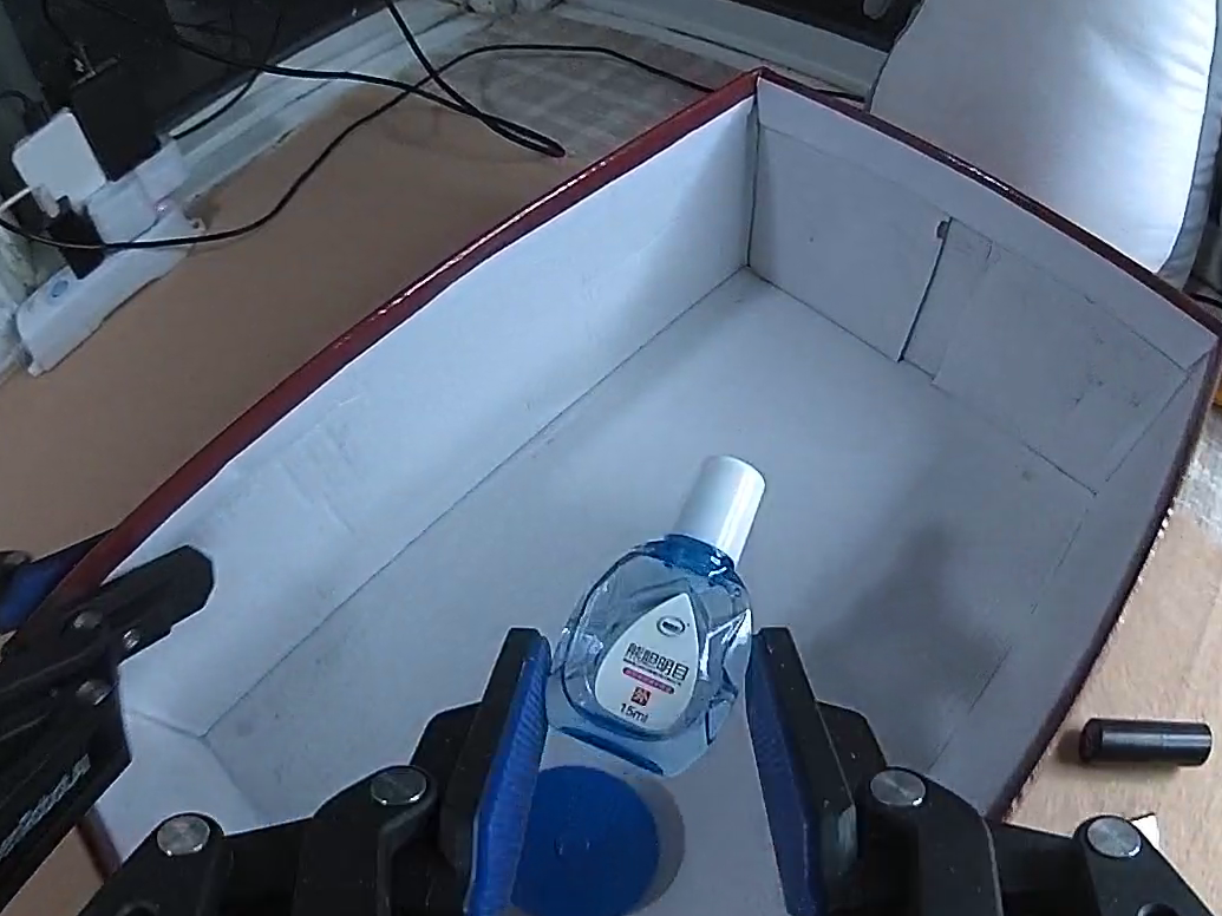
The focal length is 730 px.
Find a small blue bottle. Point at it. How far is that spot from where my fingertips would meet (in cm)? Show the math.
Where the fingertips would meet: at (653, 661), depth ≈ 12.9 cm
Small blue bottle: at (652, 655), depth ≈ 11.4 cm
Ahead = object depth - fingertip depth = 11.4 - 12.9 = -1.5 cm
Right of the fingertips ≈ 0.0 cm
Down from the fingertips ≈ -0.5 cm
Distance = √(ahead² + right² + down²) = √((-1.5)² + 0.0² + (-0.5)²) = 1.6 cm
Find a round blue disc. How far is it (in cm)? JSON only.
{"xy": [593, 848], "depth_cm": 18.8}
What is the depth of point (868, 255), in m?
0.269
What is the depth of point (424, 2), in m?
0.487
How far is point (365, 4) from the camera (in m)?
0.466
